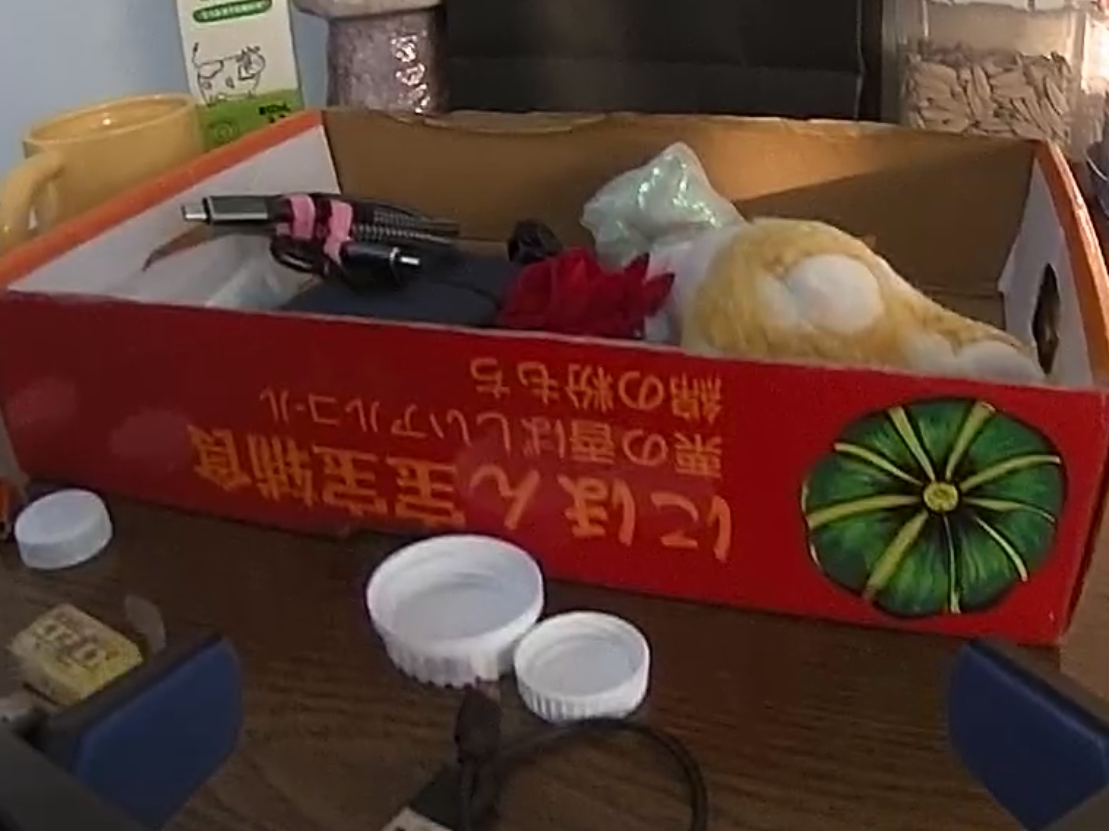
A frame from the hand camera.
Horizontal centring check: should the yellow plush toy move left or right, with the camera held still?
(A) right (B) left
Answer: (B) left
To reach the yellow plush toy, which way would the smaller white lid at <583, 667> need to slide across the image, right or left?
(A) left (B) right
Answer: (B) right
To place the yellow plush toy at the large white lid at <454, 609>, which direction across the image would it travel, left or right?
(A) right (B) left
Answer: (B) left
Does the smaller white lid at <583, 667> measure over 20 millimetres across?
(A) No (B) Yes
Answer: (B) Yes
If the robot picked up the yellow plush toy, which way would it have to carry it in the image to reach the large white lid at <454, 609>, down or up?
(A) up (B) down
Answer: (B) down
